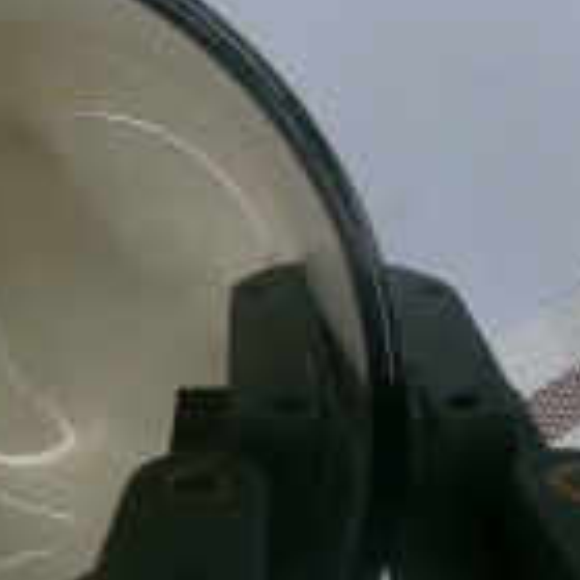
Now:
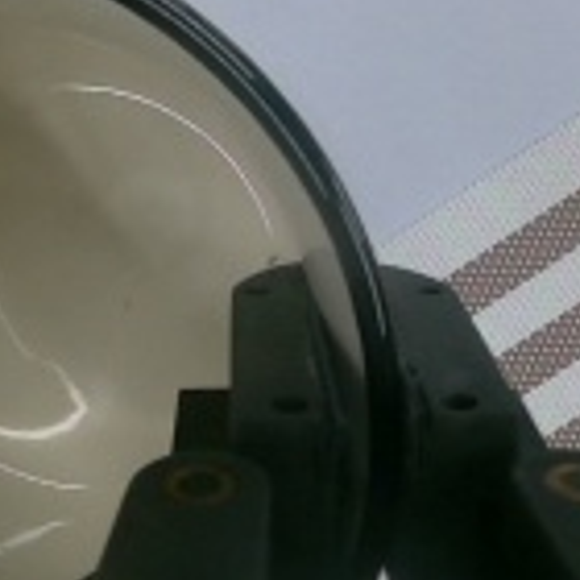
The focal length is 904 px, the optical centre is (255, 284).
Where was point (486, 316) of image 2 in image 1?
out of view
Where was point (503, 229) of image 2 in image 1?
out of view
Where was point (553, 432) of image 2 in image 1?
out of view
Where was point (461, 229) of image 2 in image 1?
out of view
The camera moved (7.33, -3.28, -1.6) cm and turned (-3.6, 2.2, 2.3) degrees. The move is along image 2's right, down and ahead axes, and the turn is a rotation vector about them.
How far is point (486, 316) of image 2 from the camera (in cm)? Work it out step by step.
Match in image 1: out of view, so can't triangulate
Estimated depth ≈ 21.5 cm
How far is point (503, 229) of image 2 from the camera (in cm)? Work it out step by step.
Match in image 1: out of view, so can't triangulate
Estimated depth ≈ 21.4 cm
